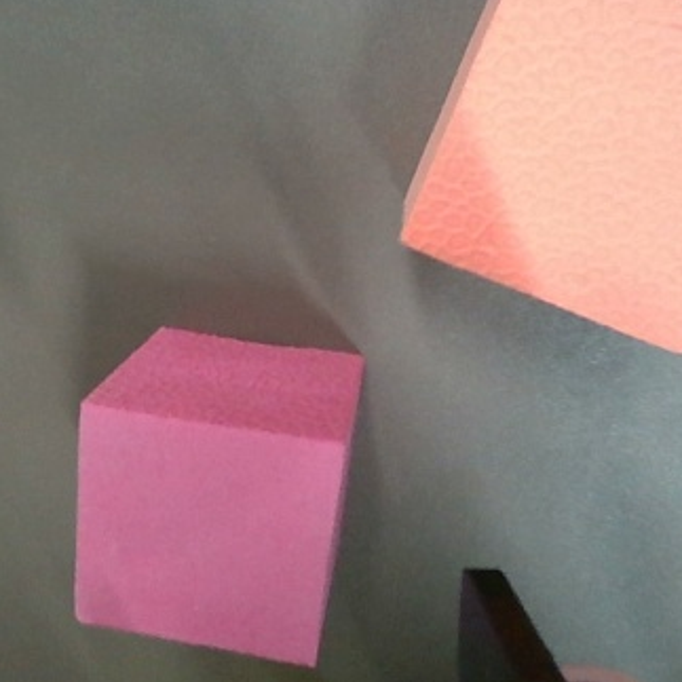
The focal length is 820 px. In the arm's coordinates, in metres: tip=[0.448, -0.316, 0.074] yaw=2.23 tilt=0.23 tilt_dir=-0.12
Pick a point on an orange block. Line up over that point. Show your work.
Orange block: pixel (626, 123)
Going straight down, the gripper lands at: (243, 548)
Gap right in the image ≈ 0.073 m
Gap up in the image ≈ 0.095 m
Image right, in the arm's axes = (cos(yaw), sin(yaw)) = (cos(2.23), sin(2.23)) = (-0.612, 0.790)
Image up, in the arm's axes = (-sin(yaw), cos(yaw)) = (-0.790, -0.612)
Move = gap right × image right + gap up × image up = 0.073 × (-0.612, 0.790) + 0.095 × (-0.790, -0.612) = (-0.120, 0.000) m
Goal = tip + move = (0.448, -0.316) + (-0.120, 0.000) = (0.328, -0.316) m
Distance to move = √((-0.120)² + 0.000²) = 0.120 m
Lined up already (within 0.02 m)? 0.120 ≥ 0.02, so no
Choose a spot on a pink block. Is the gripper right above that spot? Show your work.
Pink block: pixel (216, 438)
Going straight down, the gripper lands at: (243, 548)
Gap right in the image ≈ -0.006 m
Gap up in the image ≈ 0.027 m
Image right, in the arm's axes = (cos(yaw), sin(yaw)) = (cos(2.23), sin(2.23)) = (-0.612, 0.790)
Image up, in the arm's axes = (-sin(yaw), cos(yaw)) = (-0.790, -0.612)
Move = gap right × image right + gap up × image up = -0.006 × (-0.612, 0.790) + 0.027 × (-0.790, -0.612) = (-0.018, -0.021) m
Goal = tip + move = (0.448, -0.316) + (-0.018, -0.021) = (0.430, -0.337) m
Distance to move = √((-0.018)² + (-0.021)²) = 0.028 m
Lined up (within 0.02 m)? 0.028 ≥ 0.02, so no
